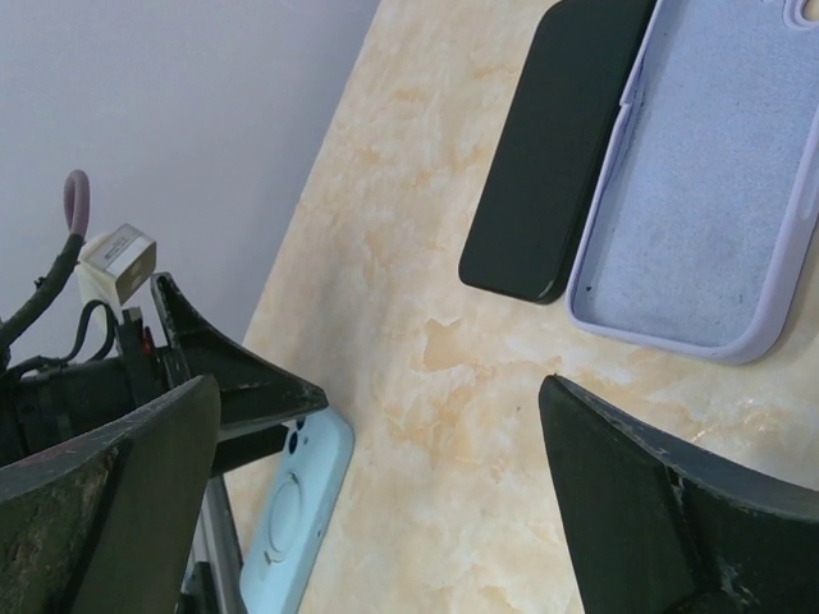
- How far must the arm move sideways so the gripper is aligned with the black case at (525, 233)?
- The side offset from the fingertips to the black case at (525, 233) works out to 2.5 in to the right.
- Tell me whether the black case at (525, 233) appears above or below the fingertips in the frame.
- In the frame, the black case at (525, 233) is above the fingertips.
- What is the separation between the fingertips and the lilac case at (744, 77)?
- The distance from the fingertips to the lilac case at (744, 77) is 6.3 in.
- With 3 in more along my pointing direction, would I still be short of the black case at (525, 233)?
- yep
